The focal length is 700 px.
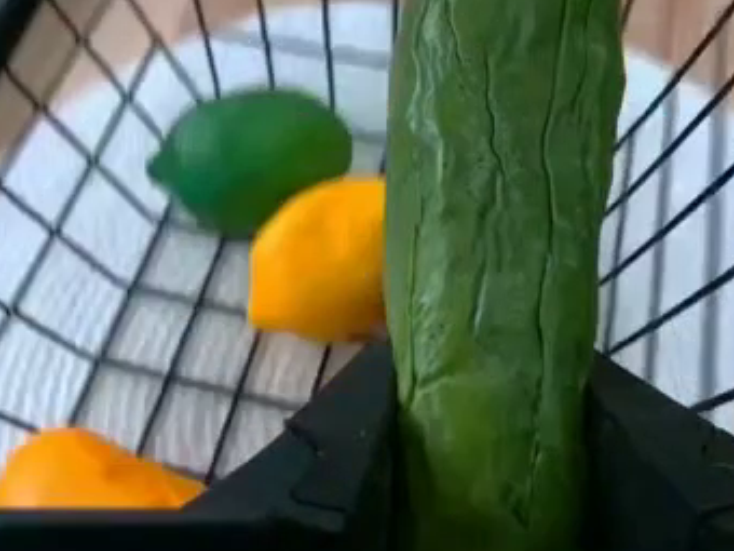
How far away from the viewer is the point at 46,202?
283 mm

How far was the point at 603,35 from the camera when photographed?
0.087 m

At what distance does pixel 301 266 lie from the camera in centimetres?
21.2

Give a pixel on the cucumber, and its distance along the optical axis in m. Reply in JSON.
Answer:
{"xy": [501, 202], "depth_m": 0.082}

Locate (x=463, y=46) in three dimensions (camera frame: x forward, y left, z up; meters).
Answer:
(0.086, -0.012, 0.029)

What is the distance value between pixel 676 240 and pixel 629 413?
20.4 cm

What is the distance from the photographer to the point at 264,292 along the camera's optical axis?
0.216 m

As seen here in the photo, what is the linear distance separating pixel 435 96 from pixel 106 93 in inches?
10.05

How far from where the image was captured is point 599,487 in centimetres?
8.0

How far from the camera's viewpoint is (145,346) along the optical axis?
254 mm

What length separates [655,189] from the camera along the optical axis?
0.881 feet

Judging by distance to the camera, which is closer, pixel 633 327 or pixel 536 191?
pixel 536 191

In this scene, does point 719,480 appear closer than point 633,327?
Yes

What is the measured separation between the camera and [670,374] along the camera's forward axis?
0.236m

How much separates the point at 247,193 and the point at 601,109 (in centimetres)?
17.4

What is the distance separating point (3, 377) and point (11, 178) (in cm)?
8.4

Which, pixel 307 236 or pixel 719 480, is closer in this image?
pixel 719 480

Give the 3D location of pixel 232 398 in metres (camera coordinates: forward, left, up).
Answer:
(0.242, 0.045, -0.041)
